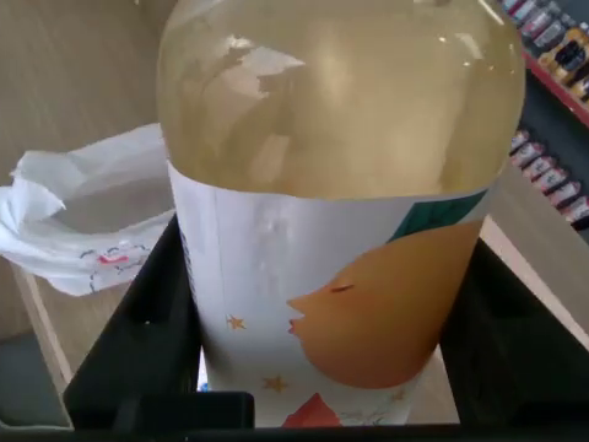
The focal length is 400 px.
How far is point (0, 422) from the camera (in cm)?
78.6
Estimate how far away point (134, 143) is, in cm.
44.5
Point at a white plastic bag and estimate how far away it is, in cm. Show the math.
Location: (61, 240)
Endpoints: (66, 153), (96, 290)
Size in the image = √((96 - 66)² + (290 - 153)²) = 140 px
Physical size ≈ 13.6 cm
Depth = focal length · physical size / size in the image = 400 · 13.6 / 140 = 38.9 cm
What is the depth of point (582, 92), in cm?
79.9
